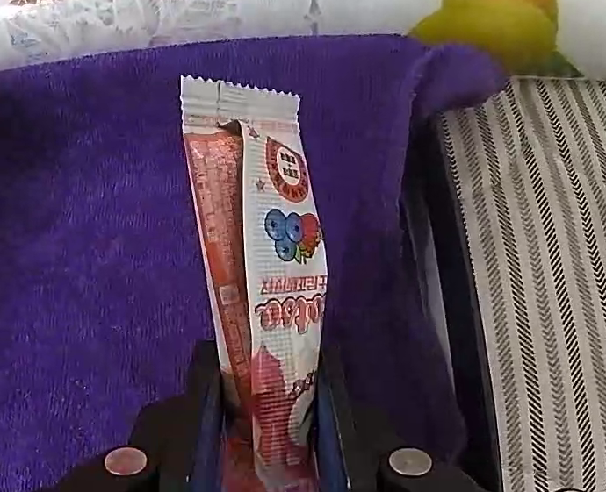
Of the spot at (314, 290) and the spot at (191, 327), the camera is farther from the spot at (191, 327).
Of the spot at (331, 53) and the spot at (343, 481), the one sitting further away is the spot at (331, 53).
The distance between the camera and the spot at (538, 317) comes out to 15.7cm.
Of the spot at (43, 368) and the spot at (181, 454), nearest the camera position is the spot at (181, 454).
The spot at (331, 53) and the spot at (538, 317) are 10.3cm apart.
